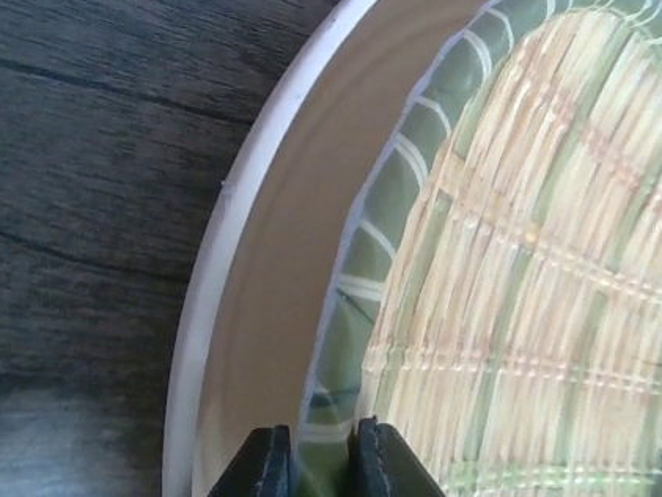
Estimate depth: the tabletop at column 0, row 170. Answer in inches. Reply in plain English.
I'd say 3.4 in.
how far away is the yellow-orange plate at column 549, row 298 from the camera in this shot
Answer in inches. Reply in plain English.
6.1 in, roughly.
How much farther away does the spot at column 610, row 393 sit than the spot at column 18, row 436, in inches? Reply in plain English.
About 3.6 in.
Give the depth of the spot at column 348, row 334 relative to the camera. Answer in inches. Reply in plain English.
It's 3.4 in away.
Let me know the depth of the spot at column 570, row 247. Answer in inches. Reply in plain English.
About 6.2 in from the camera.
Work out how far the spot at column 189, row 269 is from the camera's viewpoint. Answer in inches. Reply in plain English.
It's roughly 4.3 in from the lens.
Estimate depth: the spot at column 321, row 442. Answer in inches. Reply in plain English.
It's 3.2 in away.
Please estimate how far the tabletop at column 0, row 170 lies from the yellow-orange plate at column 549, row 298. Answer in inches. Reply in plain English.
~4.9 in
